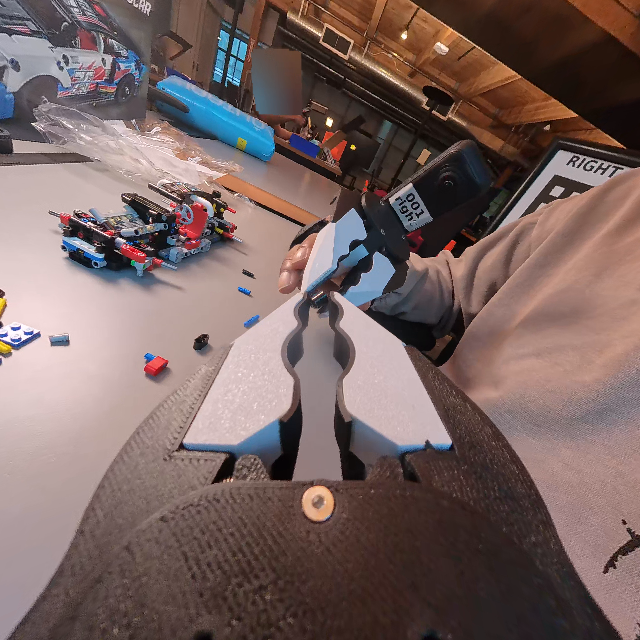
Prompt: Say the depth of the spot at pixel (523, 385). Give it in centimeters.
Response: 22.3

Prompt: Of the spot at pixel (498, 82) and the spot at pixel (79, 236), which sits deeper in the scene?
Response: spot at pixel (498, 82)

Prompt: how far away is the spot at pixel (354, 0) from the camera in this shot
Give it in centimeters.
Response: 463.8

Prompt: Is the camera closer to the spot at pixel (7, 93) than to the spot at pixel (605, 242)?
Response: No.

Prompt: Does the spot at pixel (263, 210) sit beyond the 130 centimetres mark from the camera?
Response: No.

